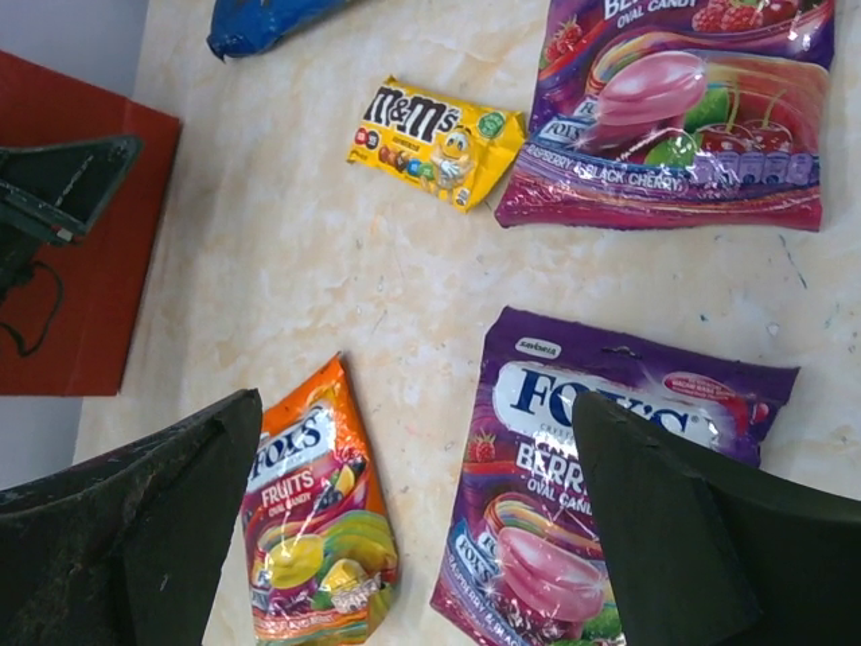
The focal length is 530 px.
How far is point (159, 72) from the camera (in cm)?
62.9
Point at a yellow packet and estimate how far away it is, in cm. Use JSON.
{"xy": [450, 147], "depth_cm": 30.2}
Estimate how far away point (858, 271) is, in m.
0.19
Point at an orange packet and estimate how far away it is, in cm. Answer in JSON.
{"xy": [320, 552], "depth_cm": 31.8}
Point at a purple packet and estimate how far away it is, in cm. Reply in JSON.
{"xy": [521, 582], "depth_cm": 23.3}
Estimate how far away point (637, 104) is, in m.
0.22
